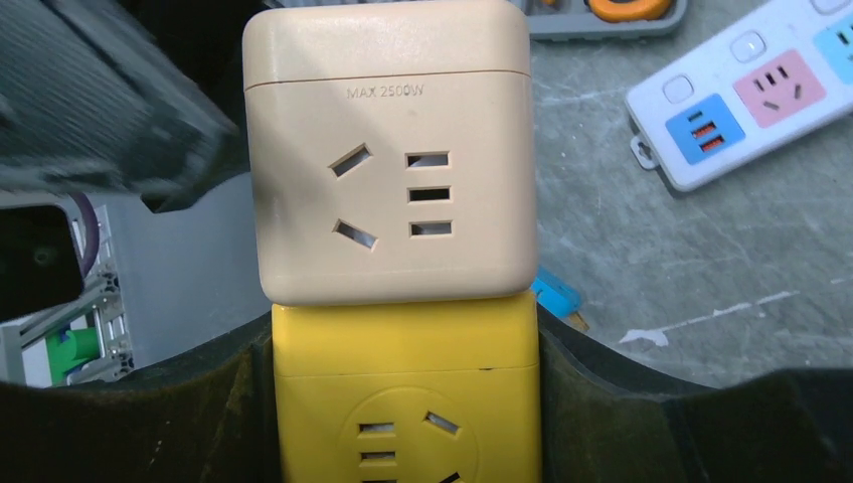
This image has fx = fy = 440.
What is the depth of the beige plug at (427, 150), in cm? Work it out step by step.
True size ≈ 5.4 cm
Edges: (250, 159), (532, 145)
Apparent size = √((532 − 250)² + (159 − 145)²) = 282 px
Depth = focal length × true size / apparent size = 440 × 5.4 / 282 = 8.4 cm
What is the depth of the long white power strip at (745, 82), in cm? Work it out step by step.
True size ≈ 7.8 cm
Edges: (721, 33), (778, 146)
Apparent size = √((778 − 721)² + (146 − 33)²) = 127 px
Depth = focal length × true size / apparent size = 440 × 7.8 / 127 = 27.0 cm
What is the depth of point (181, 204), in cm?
19.3
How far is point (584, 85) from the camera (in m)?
0.343
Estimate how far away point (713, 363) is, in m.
0.297
